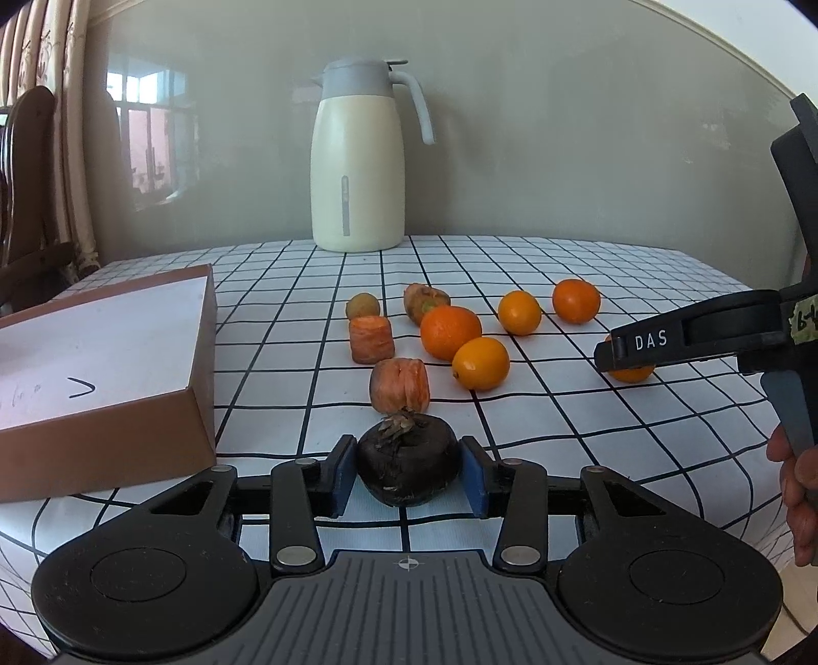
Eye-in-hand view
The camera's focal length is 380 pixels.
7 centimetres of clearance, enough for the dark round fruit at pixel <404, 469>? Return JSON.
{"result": true}
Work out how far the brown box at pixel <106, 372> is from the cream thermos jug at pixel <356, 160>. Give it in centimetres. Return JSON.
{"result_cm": 37.8}
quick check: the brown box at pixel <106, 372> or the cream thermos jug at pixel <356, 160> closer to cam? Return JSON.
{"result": "brown box"}
